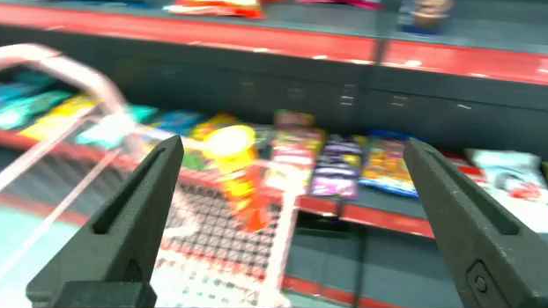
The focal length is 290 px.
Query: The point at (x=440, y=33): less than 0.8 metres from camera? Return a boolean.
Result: True
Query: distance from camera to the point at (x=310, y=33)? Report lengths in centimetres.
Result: 46.5
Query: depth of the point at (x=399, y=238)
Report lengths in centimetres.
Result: 107.2
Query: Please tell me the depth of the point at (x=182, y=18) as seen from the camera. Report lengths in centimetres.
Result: 52.7
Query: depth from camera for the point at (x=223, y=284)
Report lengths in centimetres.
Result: 101.7
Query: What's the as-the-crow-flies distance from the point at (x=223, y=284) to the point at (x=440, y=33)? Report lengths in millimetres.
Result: 975
